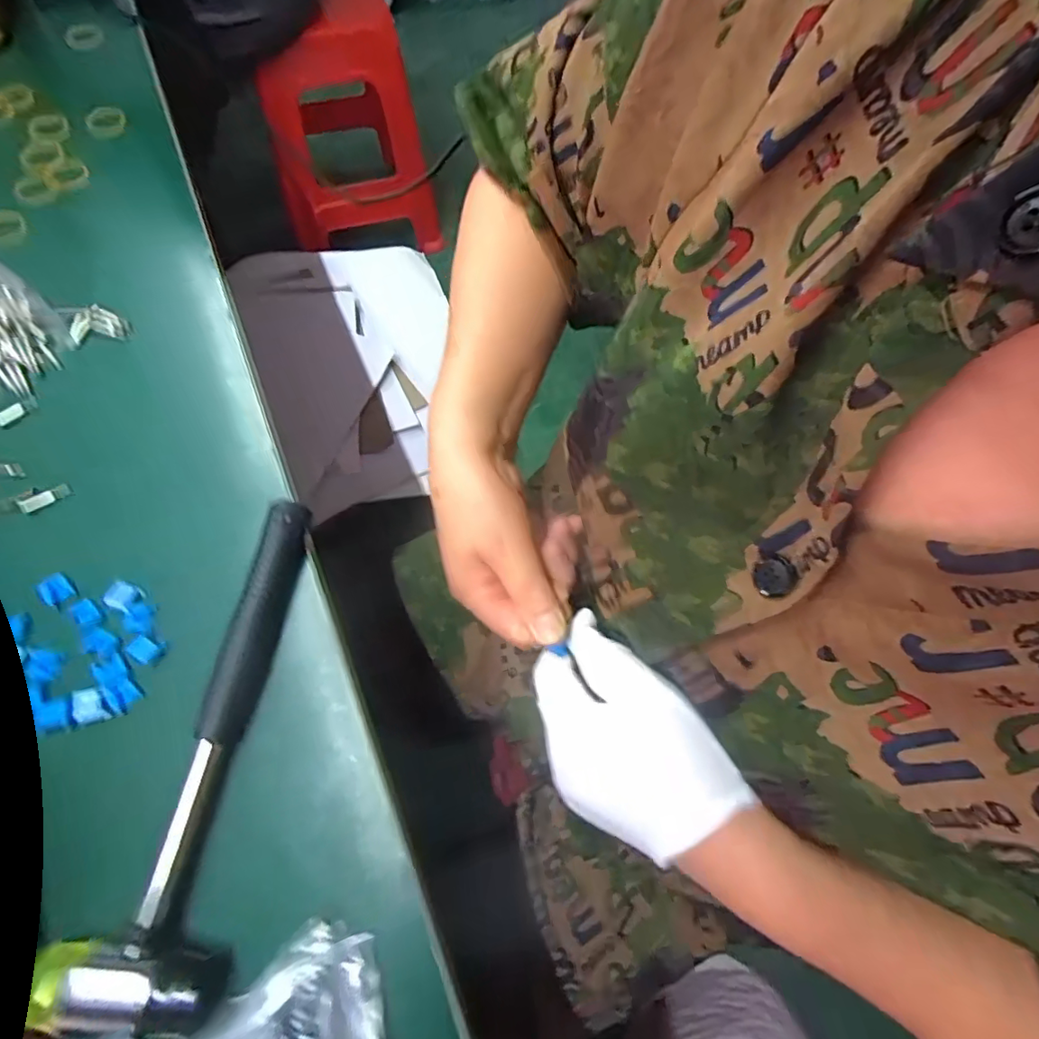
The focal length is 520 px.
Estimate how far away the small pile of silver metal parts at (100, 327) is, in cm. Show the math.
Edge pixels: (69, 333), (129, 323)
Real span ≈ 4.2 cm
Apparent span = √((129 - 69)² + (333 - 323)²) = 61 px
Depth = focal length × real span / apparent span = 520 × 4.2 / 61 = 35.8 cm
